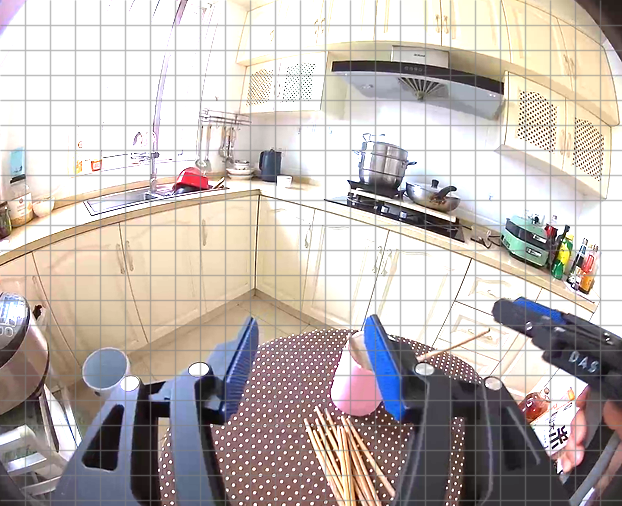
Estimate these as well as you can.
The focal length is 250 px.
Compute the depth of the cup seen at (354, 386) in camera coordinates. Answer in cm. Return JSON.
{"estimate_cm": 28.5}
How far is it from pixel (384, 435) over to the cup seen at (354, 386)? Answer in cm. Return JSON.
{"estimate_cm": 10.5}
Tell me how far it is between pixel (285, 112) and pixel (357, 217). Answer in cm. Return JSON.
{"estimate_cm": 105.6}
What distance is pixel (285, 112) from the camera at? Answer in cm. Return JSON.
{"estimate_cm": 160.6}
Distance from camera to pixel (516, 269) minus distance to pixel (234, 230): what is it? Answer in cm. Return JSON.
{"estimate_cm": -59.6}
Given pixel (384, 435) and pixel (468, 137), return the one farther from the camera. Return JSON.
{"estimate": "pixel (468, 137)"}
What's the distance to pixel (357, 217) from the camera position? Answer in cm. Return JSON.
{"estimate_cm": 117.7}
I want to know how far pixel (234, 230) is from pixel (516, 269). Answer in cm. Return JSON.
{"estimate_cm": 149.3}
